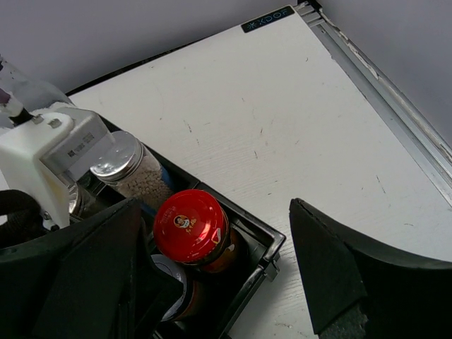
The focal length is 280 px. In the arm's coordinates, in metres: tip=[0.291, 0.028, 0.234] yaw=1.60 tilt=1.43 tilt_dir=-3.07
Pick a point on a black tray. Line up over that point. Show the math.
Black tray: pixel (241, 289)
Spot straight below the gripper: (261, 264)
Gap right in the image ≈ -0.020 m
Gap up in the image ≈ -0.021 m
Image right, in the arm's axes = (cos(yaw), sin(yaw)) = (cos(1.60), sin(1.60)) = (-0.029, 1.000)
Image up, in the arm's axes = (-sin(yaw), cos(yaw)) = (-1.000, -0.029)
Move = gap right × image right + gap up × image up = -0.020 × (-0.029, 1.000) + (-0.021) × (-1.000, -0.029) = (0.022, -0.019) m
Goal = tip + move = (0.291, 0.028) + (0.022, -0.019) = (0.313, 0.009) m
Distance to move = √(0.022² + (-0.019)²) = 0.029 m
Lined up already (within 0.02 m)? 0.029 ≥ 0.02, so no
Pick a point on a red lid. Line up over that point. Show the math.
Red lid: pixel (191, 227)
Spot straight below the gripper: (261, 264)
Gap right in the image ≈ -0.048 m
Gap up in the image ≈ 0.020 m
Image right, in the arm's axes = (cos(yaw), sin(yaw)) = (cos(1.60), sin(1.60)) = (-0.029, 1.000)
Image up, in the arm's axes = (-sin(yaw), cos(yaw)) = (-1.000, -0.029)
Move = gap right × image right + gap up × image up = -0.048 × (-0.029, 1.000) + 0.020 × (-1.000, -0.029) = (-0.019, -0.049) m
Goal = tip + move = (0.291, 0.028) + (-0.019, -0.049) = (0.272, -0.021) m
Distance to move = √((-0.019)² + (-0.049)²) = 0.053 m
Lined up already (within 0.02 m)? 0.053 ≥ 0.02, so no
